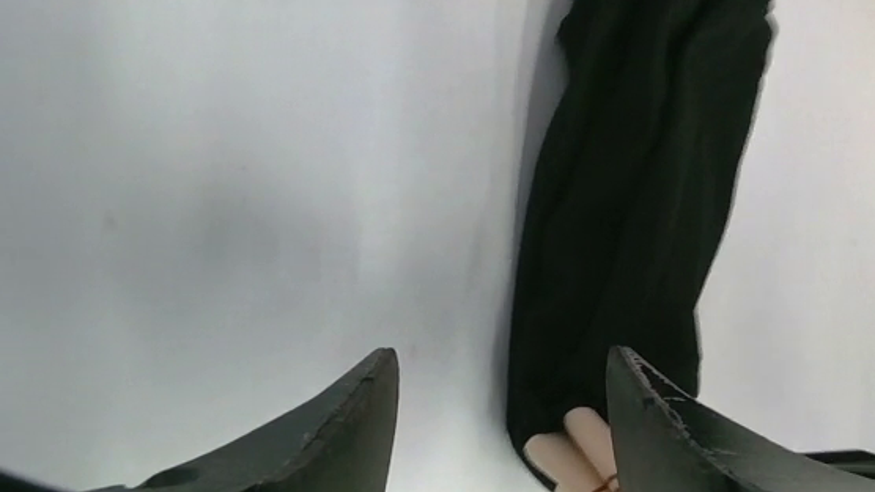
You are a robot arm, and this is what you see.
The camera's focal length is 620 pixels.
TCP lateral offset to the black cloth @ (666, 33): 6 centimetres right
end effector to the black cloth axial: 12 centimetres
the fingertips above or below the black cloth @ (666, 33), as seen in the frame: below
